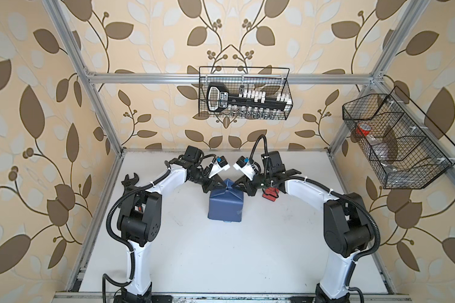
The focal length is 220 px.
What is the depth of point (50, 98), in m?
0.760
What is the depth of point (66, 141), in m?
0.842
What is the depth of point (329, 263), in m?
0.600
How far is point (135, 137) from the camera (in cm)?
120.3
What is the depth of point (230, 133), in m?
1.179
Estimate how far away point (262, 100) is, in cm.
83.1
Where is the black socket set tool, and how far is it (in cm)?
(245, 103), 86.9 cm
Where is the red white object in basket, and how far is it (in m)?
(362, 127), 0.899 m
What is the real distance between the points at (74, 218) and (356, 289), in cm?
101.5
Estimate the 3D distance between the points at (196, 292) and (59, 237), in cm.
53.2
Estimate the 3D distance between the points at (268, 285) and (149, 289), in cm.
42.6
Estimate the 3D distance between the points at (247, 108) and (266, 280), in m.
0.656
